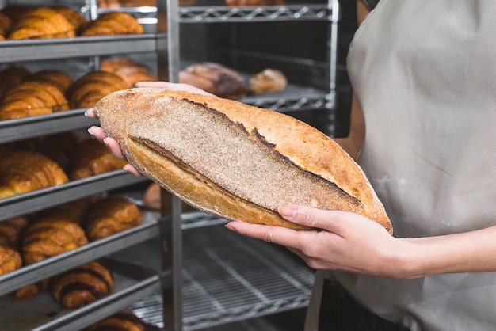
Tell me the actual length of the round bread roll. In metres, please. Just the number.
0.08
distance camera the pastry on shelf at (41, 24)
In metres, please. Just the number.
1.32
